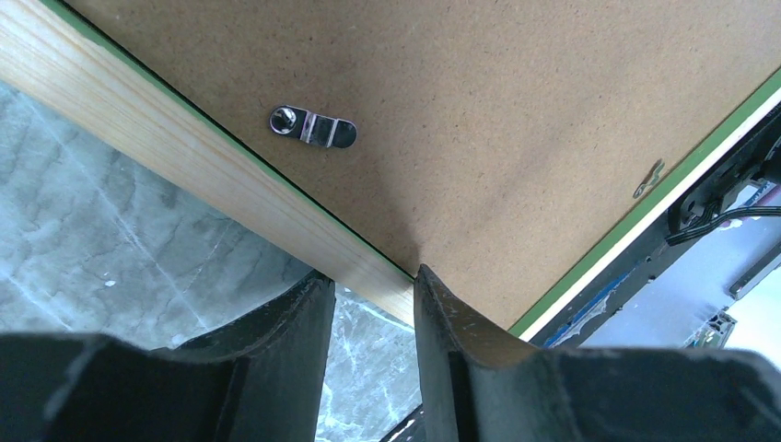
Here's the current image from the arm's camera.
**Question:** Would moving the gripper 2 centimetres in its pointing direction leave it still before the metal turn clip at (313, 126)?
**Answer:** no

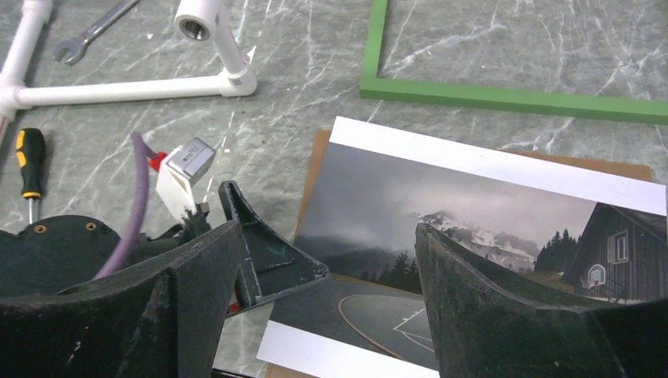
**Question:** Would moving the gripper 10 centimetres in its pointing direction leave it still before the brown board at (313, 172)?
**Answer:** yes

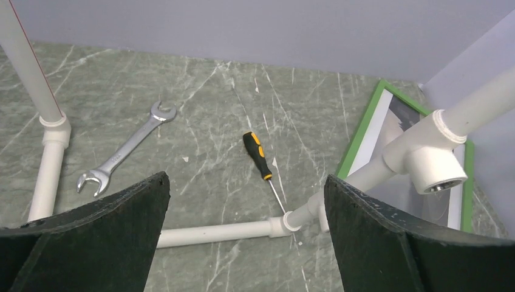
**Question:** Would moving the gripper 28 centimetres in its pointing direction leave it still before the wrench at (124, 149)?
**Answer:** no

